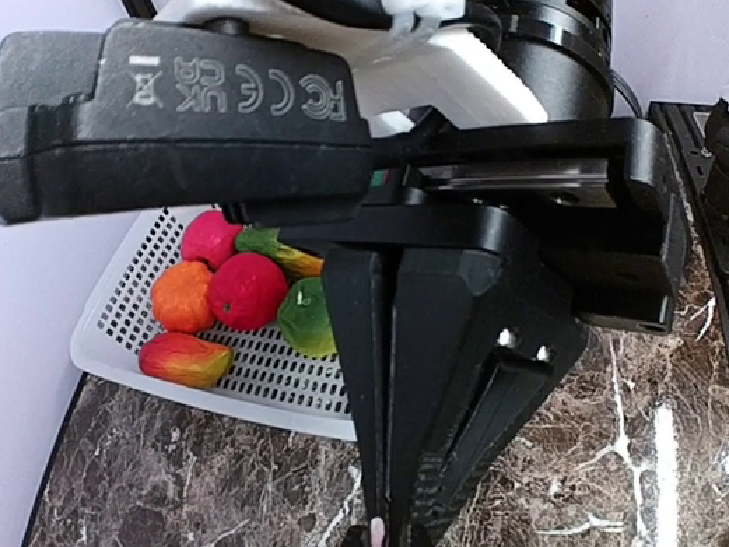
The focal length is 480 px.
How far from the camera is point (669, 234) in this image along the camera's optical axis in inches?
3.13

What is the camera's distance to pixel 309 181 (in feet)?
0.202

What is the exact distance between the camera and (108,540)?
385 millimetres

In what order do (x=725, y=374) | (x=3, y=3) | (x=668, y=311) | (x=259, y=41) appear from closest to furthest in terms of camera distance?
(x=259, y=41)
(x=668, y=311)
(x=725, y=374)
(x=3, y=3)

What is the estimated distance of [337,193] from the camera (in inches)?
2.59

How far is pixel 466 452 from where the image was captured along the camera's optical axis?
118 millimetres

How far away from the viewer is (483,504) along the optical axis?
0.342 m

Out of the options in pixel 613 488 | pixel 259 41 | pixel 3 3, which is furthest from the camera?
pixel 3 3

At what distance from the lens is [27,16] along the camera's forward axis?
1.424 ft

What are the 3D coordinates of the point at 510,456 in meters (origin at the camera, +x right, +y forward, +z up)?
(0.119, 0.360, -0.149)

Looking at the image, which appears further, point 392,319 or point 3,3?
point 3,3

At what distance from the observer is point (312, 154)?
0.061 metres

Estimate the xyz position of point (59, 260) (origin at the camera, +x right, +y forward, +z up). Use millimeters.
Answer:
(-384, 522, 19)

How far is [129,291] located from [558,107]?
488mm

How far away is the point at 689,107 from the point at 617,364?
1.472ft

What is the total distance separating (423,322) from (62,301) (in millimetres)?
586

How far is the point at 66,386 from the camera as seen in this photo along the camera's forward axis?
522mm

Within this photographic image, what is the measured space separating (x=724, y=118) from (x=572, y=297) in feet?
1.288

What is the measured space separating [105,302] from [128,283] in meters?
0.036

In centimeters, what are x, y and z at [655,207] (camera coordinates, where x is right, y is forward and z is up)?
(5.2, 7.5, 1.2)

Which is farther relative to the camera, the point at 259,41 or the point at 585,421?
the point at 585,421

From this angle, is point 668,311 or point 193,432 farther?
point 193,432

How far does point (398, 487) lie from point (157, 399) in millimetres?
451
